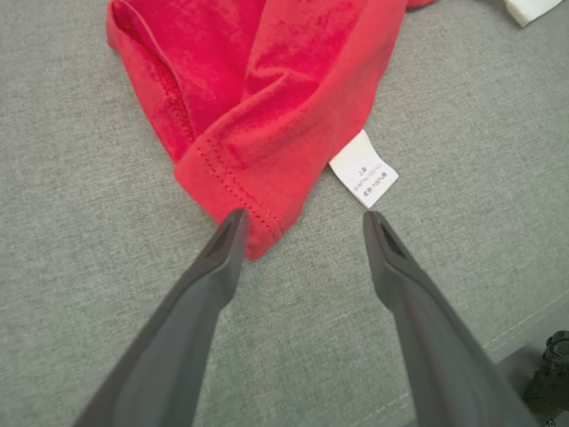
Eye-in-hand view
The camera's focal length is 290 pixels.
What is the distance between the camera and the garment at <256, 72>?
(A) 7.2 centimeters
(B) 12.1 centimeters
B
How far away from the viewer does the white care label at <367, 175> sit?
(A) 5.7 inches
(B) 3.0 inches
A
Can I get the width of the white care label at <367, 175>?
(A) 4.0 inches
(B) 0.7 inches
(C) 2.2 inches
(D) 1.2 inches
D
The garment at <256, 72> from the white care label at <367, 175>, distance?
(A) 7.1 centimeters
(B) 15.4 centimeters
A
